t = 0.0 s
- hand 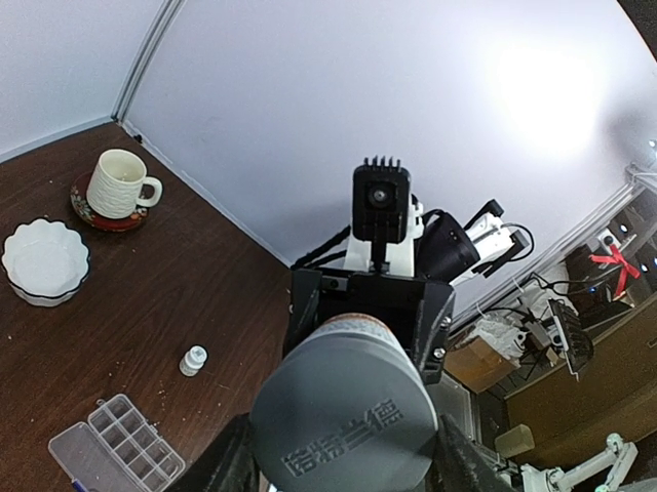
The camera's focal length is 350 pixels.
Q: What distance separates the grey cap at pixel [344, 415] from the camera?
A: The camera is 8.4 cm from the grey cap at pixel [344, 415].
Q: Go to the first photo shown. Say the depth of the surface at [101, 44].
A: That's 49.3 cm.
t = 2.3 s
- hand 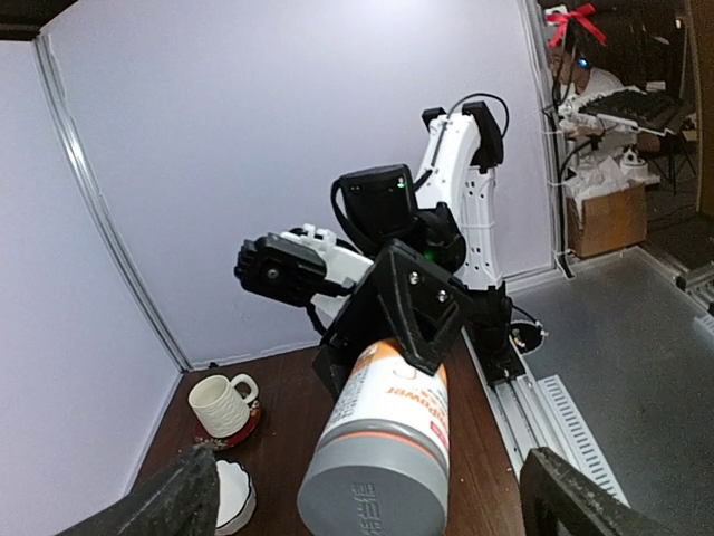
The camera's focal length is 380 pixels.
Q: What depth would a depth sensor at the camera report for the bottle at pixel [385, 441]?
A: The bottle at pixel [385, 441] sits about 11.6 cm away.
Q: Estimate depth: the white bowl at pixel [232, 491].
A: The camera is 49.0 cm from the white bowl at pixel [232, 491].
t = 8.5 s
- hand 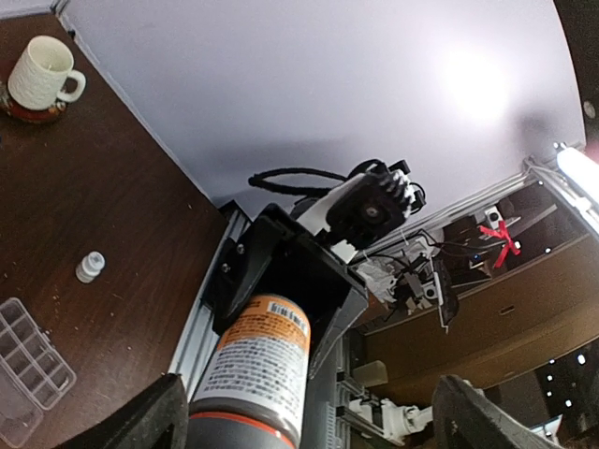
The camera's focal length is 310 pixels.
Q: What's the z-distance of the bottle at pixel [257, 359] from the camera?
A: The depth is 12.7 cm.
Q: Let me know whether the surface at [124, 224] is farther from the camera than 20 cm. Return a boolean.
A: True
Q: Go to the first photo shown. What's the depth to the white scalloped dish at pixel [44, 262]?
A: 36.7 cm.
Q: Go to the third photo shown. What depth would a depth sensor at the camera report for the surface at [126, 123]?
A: 56.7 cm or so.
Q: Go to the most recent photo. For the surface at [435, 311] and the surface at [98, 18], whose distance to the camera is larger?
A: The surface at [435, 311] is the more distant one.
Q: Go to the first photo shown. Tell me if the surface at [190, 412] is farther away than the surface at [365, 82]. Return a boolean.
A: False
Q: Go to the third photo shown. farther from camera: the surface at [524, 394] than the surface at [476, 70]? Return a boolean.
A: True
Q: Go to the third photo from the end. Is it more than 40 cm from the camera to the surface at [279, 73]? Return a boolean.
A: True
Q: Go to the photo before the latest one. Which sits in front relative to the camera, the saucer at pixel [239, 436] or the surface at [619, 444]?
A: The surface at [619, 444] is nearer.
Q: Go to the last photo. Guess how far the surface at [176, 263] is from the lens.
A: That's 54.9 cm.
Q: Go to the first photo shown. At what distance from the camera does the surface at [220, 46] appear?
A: That's 62.6 cm.
